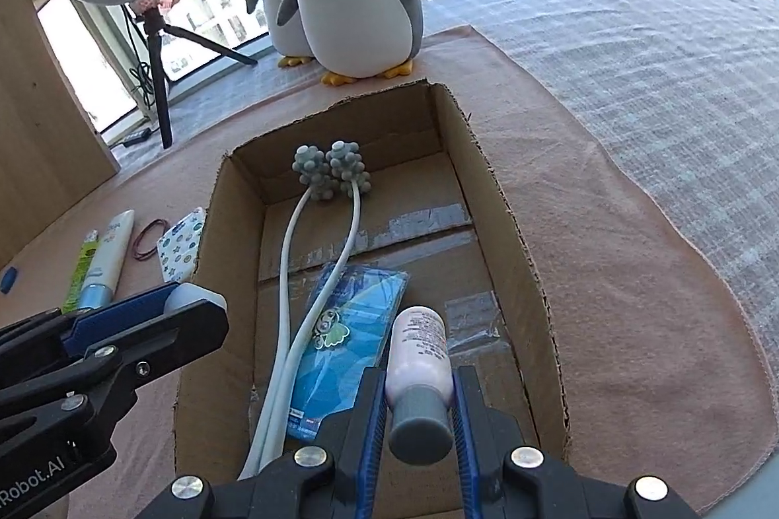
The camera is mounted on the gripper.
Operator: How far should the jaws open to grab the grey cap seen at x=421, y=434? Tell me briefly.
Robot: Probably around 1.4 centimetres.
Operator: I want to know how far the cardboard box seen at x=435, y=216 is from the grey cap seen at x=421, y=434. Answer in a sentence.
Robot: The distance is about 19.1 centimetres.
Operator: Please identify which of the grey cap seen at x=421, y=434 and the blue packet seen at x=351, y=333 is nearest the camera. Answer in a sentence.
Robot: The grey cap is closer to the camera.
